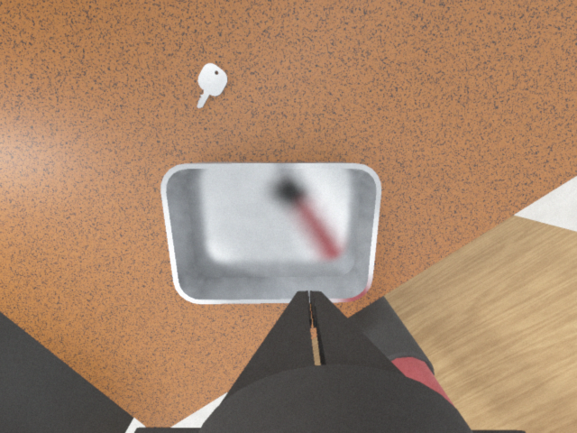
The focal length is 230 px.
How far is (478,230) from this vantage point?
0.951ft

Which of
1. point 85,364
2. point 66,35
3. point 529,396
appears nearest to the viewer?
point 66,35

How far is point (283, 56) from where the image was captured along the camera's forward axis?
23.7cm

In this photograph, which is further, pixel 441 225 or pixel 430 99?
pixel 441 225

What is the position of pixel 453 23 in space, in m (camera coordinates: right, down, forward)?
(0.166, -0.194, 0.233)

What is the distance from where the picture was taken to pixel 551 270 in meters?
0.532

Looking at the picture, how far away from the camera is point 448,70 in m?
0.243

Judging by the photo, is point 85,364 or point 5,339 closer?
point 85,364

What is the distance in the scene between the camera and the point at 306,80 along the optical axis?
243mm

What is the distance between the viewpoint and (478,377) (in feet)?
1.506

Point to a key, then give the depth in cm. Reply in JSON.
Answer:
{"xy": [211, 83], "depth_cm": 24.0}

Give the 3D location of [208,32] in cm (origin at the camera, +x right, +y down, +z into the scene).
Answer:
(-7.9, -18.2, 23.1)

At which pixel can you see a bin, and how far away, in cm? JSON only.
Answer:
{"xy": [270, 230], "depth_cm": 28.2}

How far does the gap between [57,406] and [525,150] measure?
2.611 feet

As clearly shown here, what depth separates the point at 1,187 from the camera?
0.266 meters

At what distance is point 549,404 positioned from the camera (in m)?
0.376

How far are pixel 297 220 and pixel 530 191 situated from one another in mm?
282

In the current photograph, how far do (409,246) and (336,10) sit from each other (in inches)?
10.67

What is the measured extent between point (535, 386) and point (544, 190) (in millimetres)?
367
